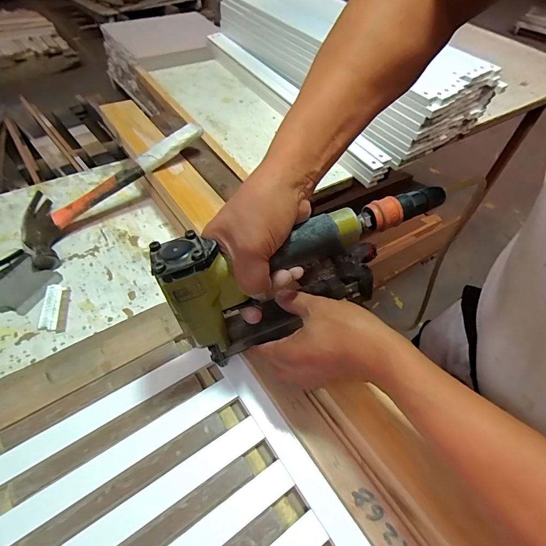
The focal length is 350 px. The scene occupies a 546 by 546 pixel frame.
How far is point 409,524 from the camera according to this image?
0.949 ft

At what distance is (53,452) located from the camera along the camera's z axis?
312 millimetres

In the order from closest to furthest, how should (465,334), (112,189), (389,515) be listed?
(389,515)
(465,334)
(112,189)

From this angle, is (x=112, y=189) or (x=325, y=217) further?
(x=112, y=189)

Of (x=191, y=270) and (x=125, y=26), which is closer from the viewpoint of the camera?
(x=191, y=270)

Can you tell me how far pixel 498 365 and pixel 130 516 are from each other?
1.083 feet

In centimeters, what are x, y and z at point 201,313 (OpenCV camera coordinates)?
(-5.9, 3.4, 28.9)

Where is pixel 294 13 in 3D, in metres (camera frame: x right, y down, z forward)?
(0.058, -0.710, 0.963)

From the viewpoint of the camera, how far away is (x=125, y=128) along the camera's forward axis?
1.896 feet

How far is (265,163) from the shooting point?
0.275 m

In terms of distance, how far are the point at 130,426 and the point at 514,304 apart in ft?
1.138

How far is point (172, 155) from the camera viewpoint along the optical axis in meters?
0.523

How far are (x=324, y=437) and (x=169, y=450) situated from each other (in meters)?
0.142

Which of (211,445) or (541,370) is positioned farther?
(211,445)

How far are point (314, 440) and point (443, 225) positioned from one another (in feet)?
4.388

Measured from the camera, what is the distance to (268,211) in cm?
25.7

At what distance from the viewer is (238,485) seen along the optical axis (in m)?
0.306

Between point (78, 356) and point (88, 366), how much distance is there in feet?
0.068

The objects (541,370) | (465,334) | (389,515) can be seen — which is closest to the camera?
(541,370)

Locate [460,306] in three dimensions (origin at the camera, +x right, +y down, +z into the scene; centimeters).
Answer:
(24.8, 4.5, 46.5)

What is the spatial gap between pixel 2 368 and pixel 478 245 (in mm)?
1891

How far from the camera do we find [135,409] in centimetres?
33.9

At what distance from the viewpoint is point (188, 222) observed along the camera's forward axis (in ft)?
1.556
